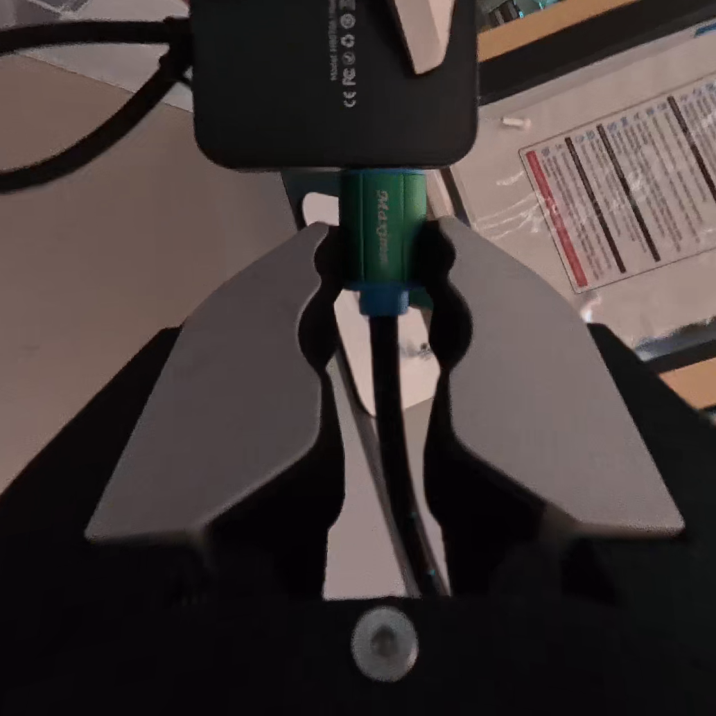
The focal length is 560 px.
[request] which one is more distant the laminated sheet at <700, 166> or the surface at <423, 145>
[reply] laminated sheet at <700, 166>
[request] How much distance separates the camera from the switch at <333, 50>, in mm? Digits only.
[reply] 105
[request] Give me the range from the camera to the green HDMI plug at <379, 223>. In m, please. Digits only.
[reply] 0.118
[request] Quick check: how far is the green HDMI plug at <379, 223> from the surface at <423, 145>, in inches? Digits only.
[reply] 0.8
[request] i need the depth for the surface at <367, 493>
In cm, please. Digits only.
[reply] 48.6
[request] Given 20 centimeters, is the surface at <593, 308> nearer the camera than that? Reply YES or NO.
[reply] NO
